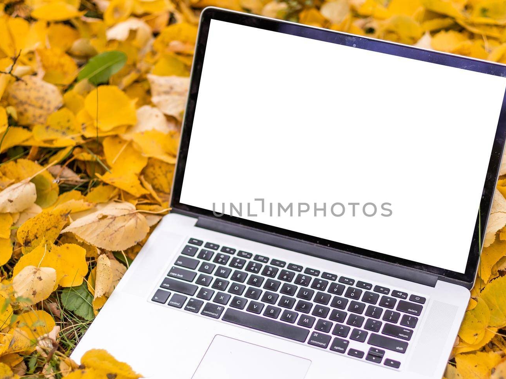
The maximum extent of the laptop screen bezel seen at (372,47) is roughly 0.349 m.
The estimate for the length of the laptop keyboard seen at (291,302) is 0.272 m.
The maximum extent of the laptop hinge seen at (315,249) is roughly 0.308 m.
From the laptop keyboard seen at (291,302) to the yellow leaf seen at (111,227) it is 0.234 m.
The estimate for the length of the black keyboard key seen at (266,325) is 0.092 m.
